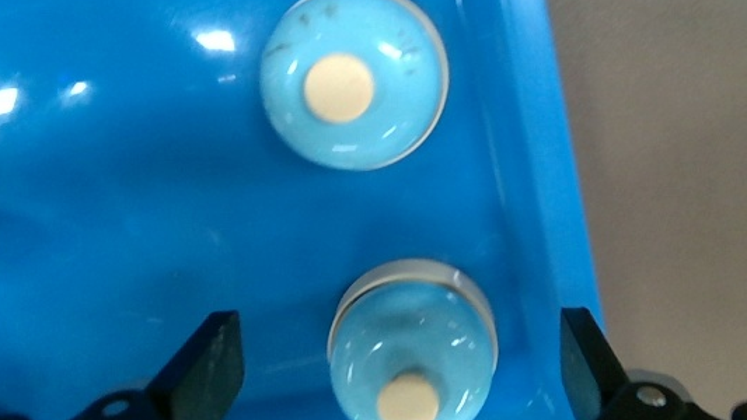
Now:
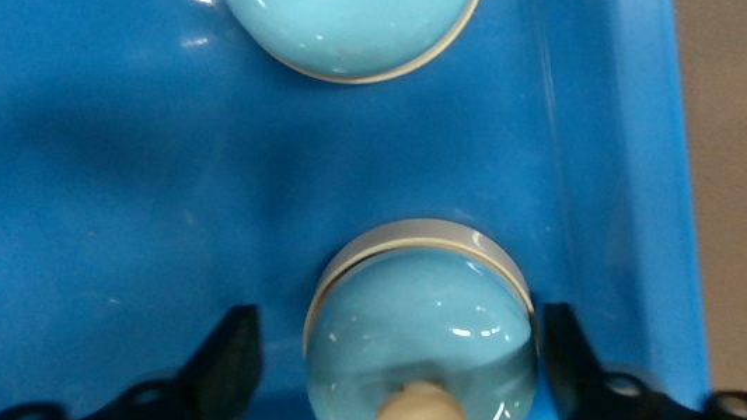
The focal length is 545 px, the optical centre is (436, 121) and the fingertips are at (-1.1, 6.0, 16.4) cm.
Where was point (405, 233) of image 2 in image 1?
[401, 270]
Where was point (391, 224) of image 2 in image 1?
[392, 263]
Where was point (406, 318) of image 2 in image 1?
[399, 331]
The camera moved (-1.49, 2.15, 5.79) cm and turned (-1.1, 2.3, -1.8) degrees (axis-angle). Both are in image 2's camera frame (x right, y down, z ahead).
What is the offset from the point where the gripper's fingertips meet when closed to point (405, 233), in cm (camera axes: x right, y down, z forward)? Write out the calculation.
Match in image 1: (401, 270)
Lens distortion: small
Corrected for the turn = (401, 270) rotated by (1.1, -2.3, 1.8) degrees = (375, 258)
Disparity in x = 375 - 405 = -30 px
Pixels from centre = 375 - 436 = -61 px
Depth = (focal length * move right - pixels from centre * move ahead) / disparity = (545 * (-1.49) - (-61) * 5.79) / (-30) = (-812.05 - (-353.19)) / (-30) = -458.86 / (-30) = 15.3 cm
Right of the camera = (x - centre x) * depth / focal length = (405 - 436) * 15.3 / 545 = -0.9 cm
Down from the camera = (y - centre y) * depth / focal length = (233 - 121) * 15.3 / 545 = 3.1 cm
Offset = (right, down, depth) - fingertips = (-0.9, 3.1, 15.3) - (-1.1, 6.0, 16.4) = (0.2, -2.9, -1.1) cm
Would closing now pinch that exact spot? no
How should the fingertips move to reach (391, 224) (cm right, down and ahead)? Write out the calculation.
Match in image 1: (392, 263)
Lens distortion: small
Corrected for the turn = (392, 263) rotated by (1.1, -2.3, 1.8) degrees = (366, 251)
Disparity in y = 251 - 224 = 27 px
Pixels from centre = 251 - 121 = 130 px
Depth = (focal length * move down - pixels from centre * move ahead) / disparity = (545 * 2.15 - 130 * 5.79) / 27 = (1171.75 - 752.7) / 27 = 419.05 / 27 = 15.5 cm
Right of the camera = (x - centre x) * depth / focal length = (391 - 436) * 15.5 / 545 = -1.3 cm
Down from the camera = (y - centre y) * depth / focal length = (224 - 121) * 15.5 / 545 = 2.9 cm
Offset = (right, down, depth) - fingertips = (-1.3, 2.9, 15.5) - (-1.1, 6.0, 16.4) = (-0.2, -3.1, -0.9) cm
Would closing now pinch that exact spot? no
